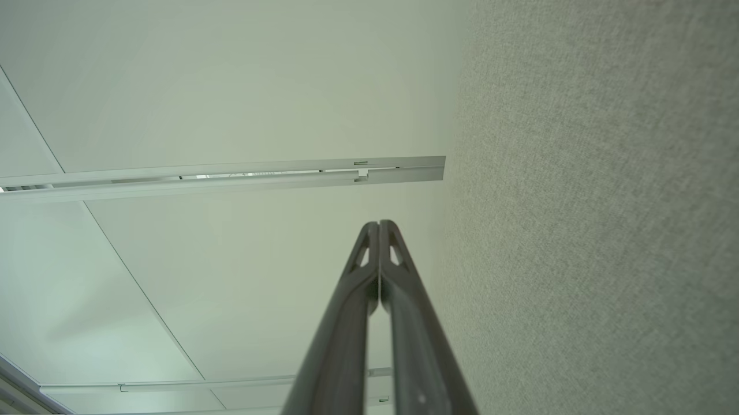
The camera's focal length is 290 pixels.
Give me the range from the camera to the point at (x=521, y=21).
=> 20 cm
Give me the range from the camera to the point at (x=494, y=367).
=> 27 cm
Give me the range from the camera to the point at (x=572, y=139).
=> 16 cm
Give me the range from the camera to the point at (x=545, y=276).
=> 19 cm
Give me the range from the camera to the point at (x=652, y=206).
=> 11 cm
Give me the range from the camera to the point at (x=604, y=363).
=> 14 cm
